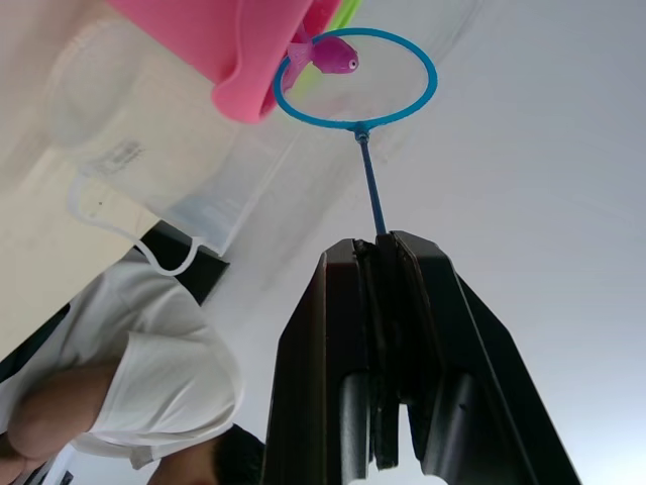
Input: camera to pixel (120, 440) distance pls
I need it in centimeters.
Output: 75.9 centimeters
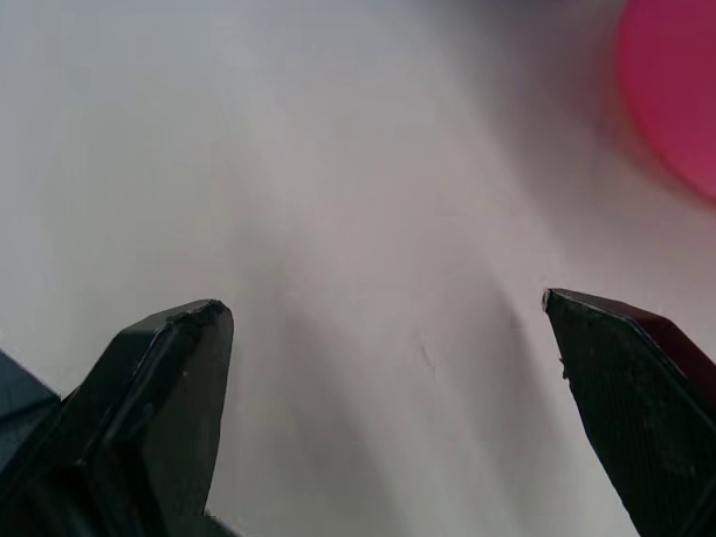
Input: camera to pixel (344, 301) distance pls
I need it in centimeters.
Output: 12.9 centimeters
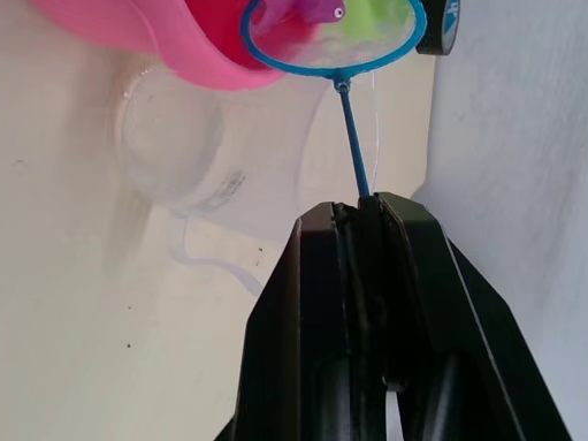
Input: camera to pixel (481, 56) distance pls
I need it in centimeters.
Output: 63.1 centimeters
